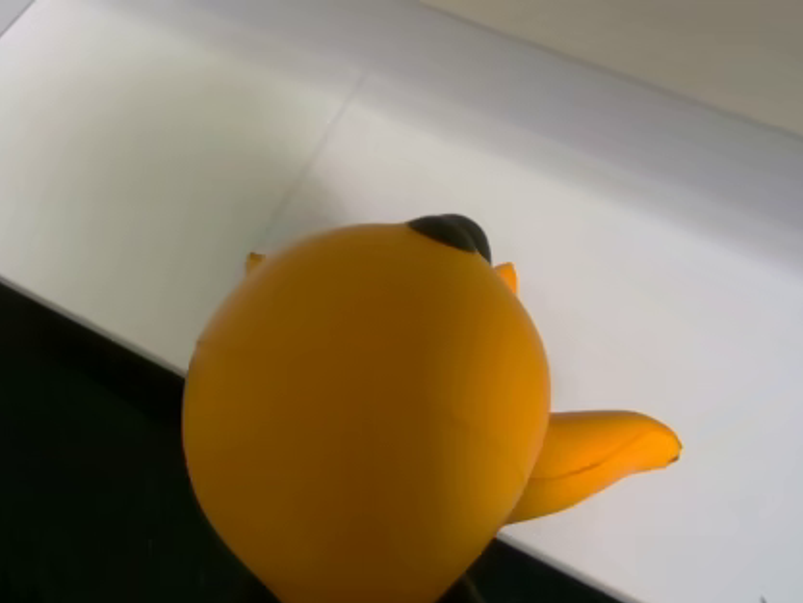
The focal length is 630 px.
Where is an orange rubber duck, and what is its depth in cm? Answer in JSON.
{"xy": [366, 434], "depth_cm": 7.0}
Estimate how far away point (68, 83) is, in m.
0.28
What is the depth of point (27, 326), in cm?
33.7
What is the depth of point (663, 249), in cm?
23.2
